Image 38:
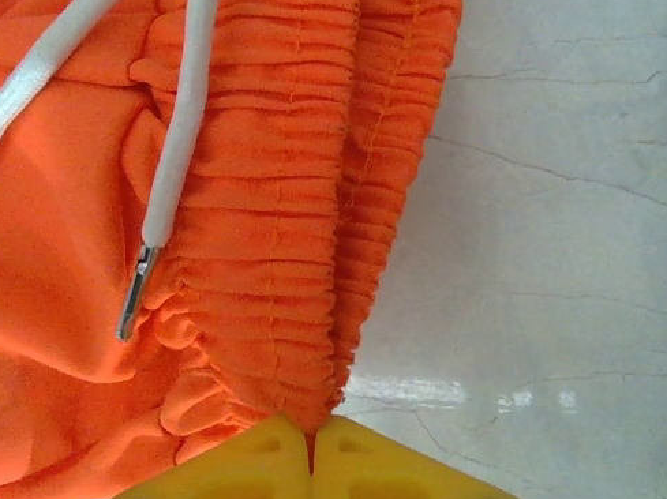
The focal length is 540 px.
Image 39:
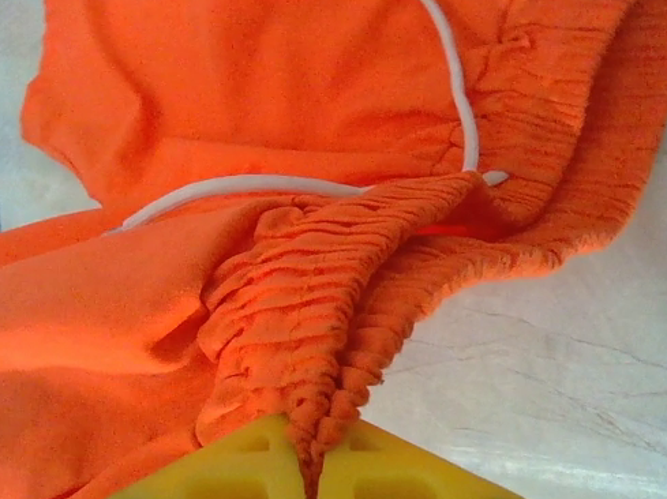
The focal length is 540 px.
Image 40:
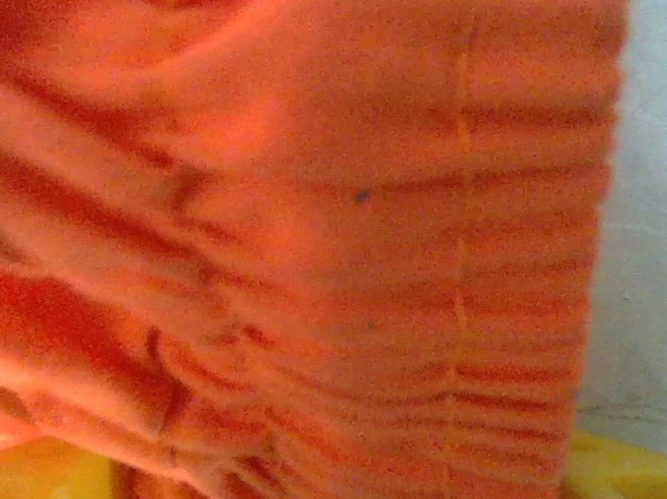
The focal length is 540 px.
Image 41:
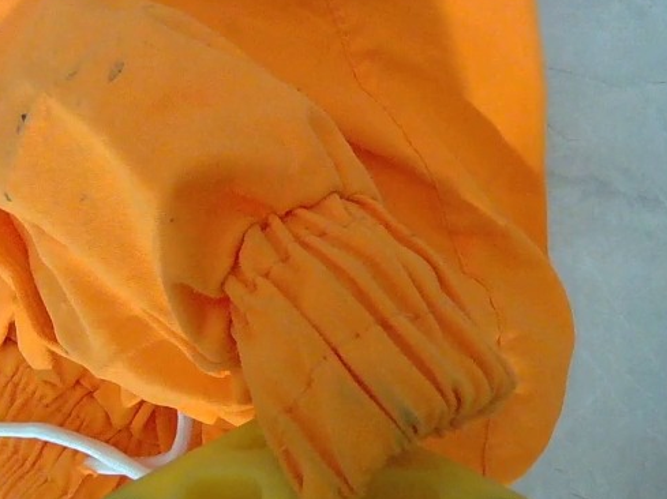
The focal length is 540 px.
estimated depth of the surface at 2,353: 15.4 centimeters
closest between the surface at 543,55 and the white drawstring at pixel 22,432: The white drawstring at pixel 22,432
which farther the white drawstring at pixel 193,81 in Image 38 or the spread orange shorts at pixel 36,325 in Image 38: The spread orange shorts
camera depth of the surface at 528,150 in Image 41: 19.8 centimeters
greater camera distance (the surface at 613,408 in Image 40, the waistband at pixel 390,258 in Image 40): The surface at 613,408 in Image 40
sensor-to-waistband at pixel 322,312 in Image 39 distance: 9.4 centimeters
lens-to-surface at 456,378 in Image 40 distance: 6.2 centimeters
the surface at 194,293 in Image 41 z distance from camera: 8.1 centimeters
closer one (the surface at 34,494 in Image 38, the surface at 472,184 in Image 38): The surface at 34,494 in Image 38
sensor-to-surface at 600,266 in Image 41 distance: 20.2 centimeters
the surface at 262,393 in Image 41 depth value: 7.0 centimeters
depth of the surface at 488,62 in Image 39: 22.3 centimeters
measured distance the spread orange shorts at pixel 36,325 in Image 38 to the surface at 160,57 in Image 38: 6.3 centimeters
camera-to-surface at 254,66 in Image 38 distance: 9.5 centimeters
